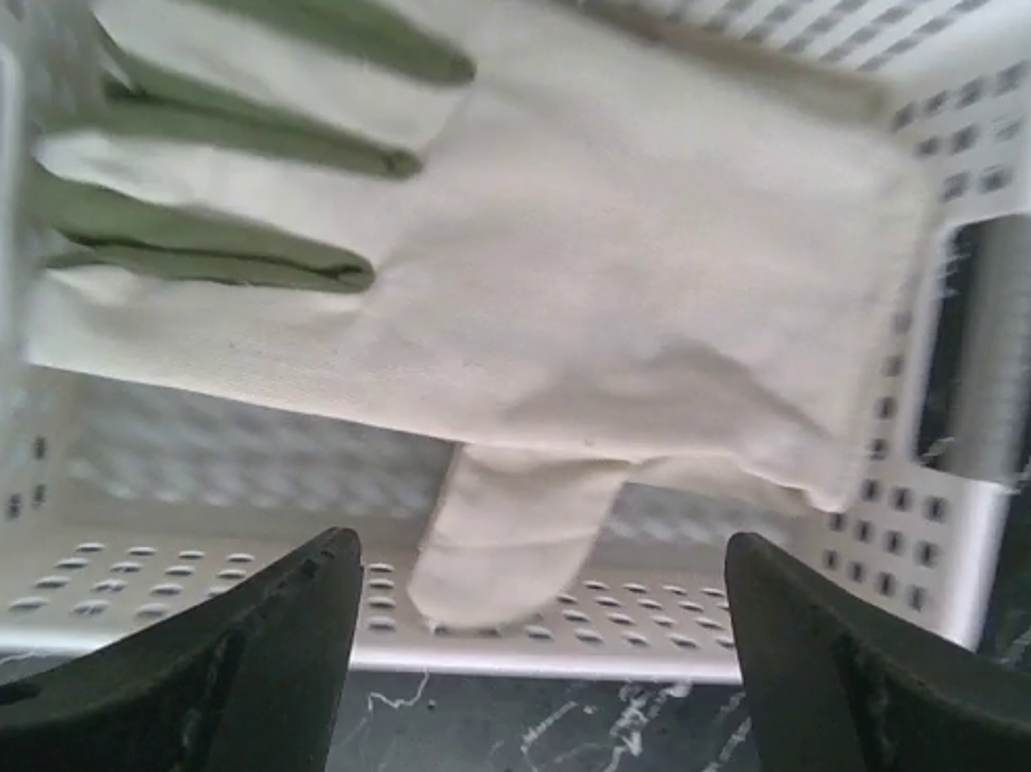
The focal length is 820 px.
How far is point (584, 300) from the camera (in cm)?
24.3
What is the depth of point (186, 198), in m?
0.208
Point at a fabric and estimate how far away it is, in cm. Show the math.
Location: (642, 263)
Opposite edges: (48, 138), (863, 455)
Size in the image = √((863 − 48)² + (455 − 138)²) = 874 px
Physical size ≈ 25.2 cm
Distance = focal length × physical size / size in the image = 820 × 25.2 / 874 = 23.6 cm
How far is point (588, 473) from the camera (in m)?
0.237
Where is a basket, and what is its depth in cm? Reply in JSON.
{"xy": [78, 510], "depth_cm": 26.3}
